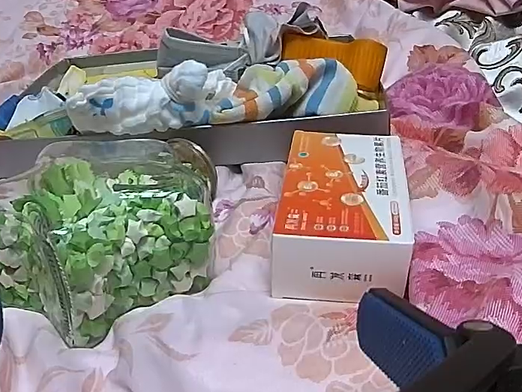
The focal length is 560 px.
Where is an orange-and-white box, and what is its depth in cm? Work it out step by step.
Pixel: (343, 215)
Opposite edges: (275, 214), (411, 222)
Span in pixels = sqrt((411 - 275)^2 + (222 - 214)^2) = 136 px
Physical span ≈ 7.4 cm
Distance = focal length * physical span / span in pixels = 560 * 7.4 / 136 = 30.5 cm
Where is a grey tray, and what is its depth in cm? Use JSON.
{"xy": [255, 143], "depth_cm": 40.7}
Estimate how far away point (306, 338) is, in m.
0.261
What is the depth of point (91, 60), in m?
0.663
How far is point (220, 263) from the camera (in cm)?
32.9
